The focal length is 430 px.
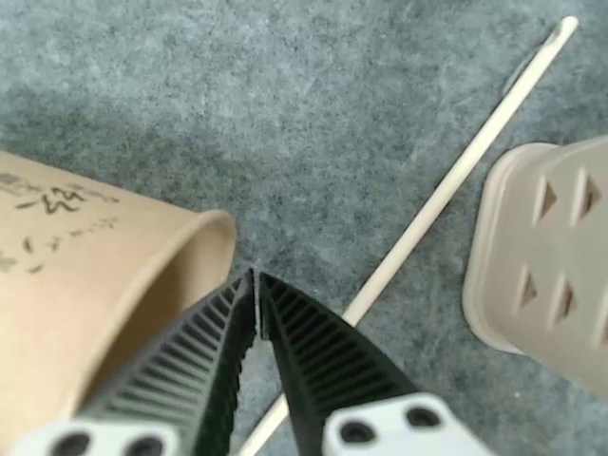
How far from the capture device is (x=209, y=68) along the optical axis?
14.5 centimetres

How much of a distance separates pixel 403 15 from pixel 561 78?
62 mm

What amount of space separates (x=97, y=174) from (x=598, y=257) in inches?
5.96

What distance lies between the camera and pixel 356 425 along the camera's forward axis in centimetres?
7.2

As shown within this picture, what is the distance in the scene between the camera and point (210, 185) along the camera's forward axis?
148 mm

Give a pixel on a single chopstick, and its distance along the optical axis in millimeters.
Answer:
(456, 175), 153 millimeters

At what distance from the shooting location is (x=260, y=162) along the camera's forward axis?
148 millimetres

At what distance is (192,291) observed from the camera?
0.477 feet

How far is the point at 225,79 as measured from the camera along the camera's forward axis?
0.478 ft

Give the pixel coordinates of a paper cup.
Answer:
(86,275)

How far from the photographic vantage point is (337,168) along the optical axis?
150 mm

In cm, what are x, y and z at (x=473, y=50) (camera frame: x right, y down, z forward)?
(5.9, -6.3, 15.1)

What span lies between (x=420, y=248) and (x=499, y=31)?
0.265 feet

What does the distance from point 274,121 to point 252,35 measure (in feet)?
0.096

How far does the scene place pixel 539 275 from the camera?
12.9 cm

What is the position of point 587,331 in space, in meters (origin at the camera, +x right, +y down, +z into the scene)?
(0.070, 0.025, 0.106)
